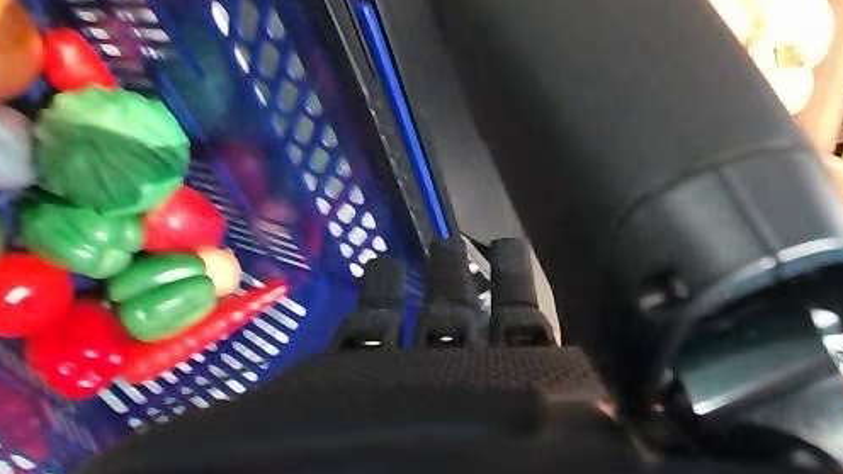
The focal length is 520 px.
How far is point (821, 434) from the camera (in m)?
0.057
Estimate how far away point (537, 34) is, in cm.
6.5
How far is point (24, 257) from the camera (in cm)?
39.7
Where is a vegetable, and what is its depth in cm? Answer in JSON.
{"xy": [111, 153], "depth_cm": 37.2}
